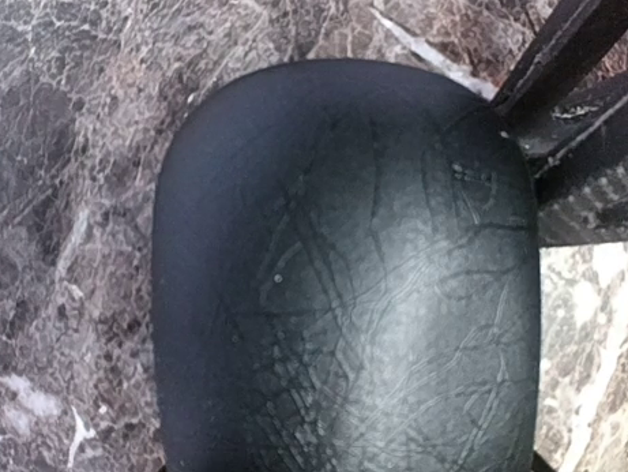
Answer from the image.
**I want to know how far the black case at pixel (349, 295) is from the camera. Roughly is fine.**
6 cm.

**Let me know whether the surface at (124, 217) is farther from the camera than 5 cm. Return a boolean.**
True

**How far does the camera sit from the surface at (488, 98)? Roughly is fine.**
10 cm.

**The surface at (21, 437): less than 4 cm from camera? Return a boolean.**
False

**distance camera the surface at (198, 172)
Roughly is fine.**
6 cm.

**How far into the scene is the surface at (86, 216), counting from the camera? Roughly is fine.**
10 cm.

**Find the distance between the surface at (544, 379) and the camera. Roughly is fine.**
10 cm.

